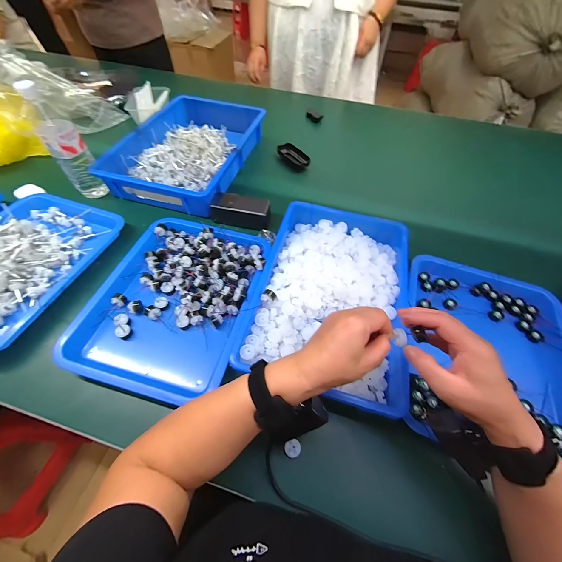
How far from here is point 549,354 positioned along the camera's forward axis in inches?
16.37

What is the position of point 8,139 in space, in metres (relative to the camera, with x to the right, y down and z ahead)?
(-0.719, -0.373, 0.664)

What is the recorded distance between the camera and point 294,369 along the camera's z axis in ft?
0.861

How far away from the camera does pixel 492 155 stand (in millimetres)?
823

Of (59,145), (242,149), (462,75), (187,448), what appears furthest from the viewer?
(462,75)

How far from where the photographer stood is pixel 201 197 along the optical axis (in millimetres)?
547

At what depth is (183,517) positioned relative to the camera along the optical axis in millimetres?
246

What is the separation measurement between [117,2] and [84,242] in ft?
3.786

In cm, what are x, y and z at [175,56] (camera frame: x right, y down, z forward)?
(-84.1, -178.8, 200.6)

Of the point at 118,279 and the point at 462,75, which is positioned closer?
the point at 118,279

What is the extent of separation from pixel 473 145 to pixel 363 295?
804mm

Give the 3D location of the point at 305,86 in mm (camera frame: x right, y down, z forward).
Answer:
(103, -816, 1059)

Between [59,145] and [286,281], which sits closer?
[286,281]

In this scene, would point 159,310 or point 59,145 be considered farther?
point 59,145

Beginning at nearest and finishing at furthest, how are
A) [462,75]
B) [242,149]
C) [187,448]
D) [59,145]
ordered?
[187,448]
[59,145]
[242,149]
[462,75]

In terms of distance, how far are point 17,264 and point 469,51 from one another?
248.3 centimetres

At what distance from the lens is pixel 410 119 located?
91.4 cm

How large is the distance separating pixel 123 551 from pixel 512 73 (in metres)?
2.314

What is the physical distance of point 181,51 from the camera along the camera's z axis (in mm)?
2017

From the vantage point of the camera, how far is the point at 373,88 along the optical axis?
1.161 metres

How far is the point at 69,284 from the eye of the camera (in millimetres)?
484

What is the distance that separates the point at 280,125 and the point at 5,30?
1.744m

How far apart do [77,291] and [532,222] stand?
1.177 meters
